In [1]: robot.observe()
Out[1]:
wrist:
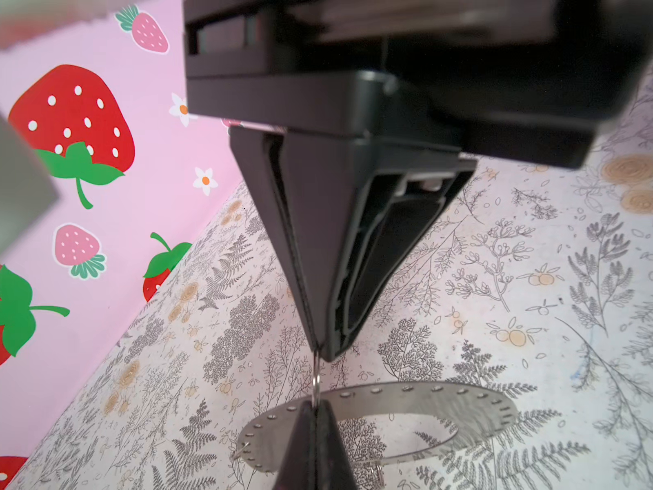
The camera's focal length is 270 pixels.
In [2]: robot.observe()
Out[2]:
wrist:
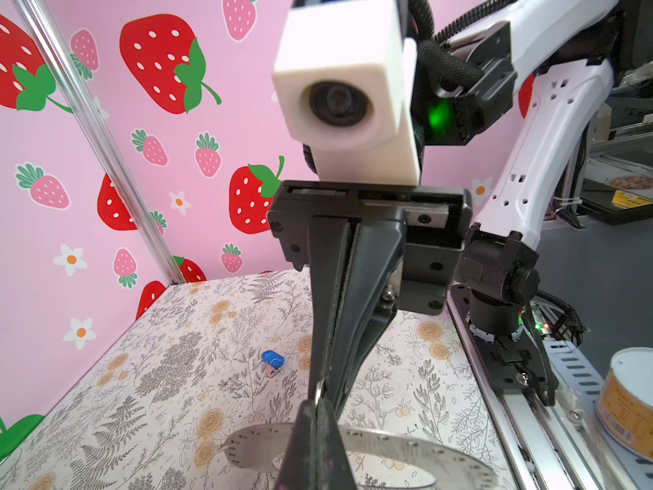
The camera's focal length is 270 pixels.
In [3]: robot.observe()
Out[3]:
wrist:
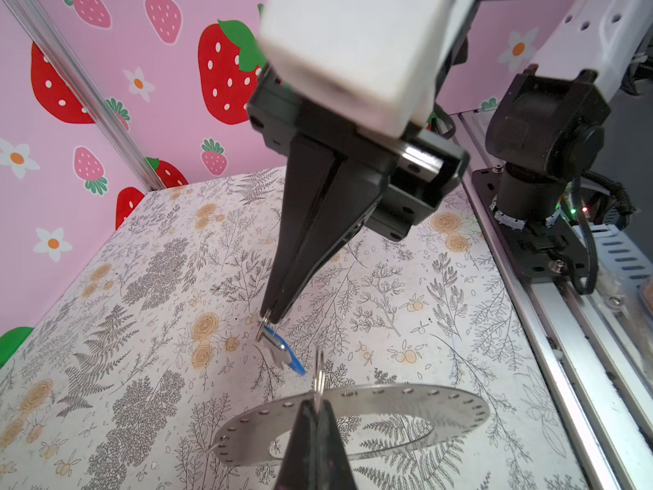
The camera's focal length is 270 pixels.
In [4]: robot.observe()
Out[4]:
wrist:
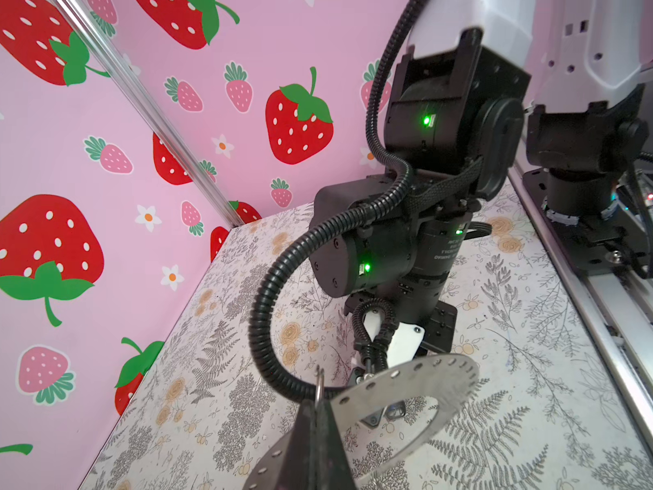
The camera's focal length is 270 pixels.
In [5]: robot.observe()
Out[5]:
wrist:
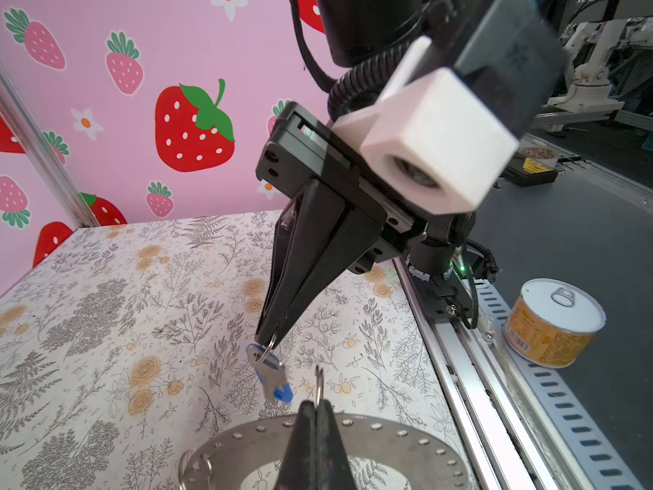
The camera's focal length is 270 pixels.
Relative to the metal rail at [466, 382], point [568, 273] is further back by 4.7 inches.
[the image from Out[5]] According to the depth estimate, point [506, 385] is 12.2 inches from the camera.
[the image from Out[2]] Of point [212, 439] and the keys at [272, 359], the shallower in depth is point [212, 439].
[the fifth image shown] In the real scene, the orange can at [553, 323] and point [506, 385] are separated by 3.2 inches, point to point.
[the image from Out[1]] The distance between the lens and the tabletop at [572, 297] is 8.8 inches.
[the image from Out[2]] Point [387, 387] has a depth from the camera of 14.6 inches.
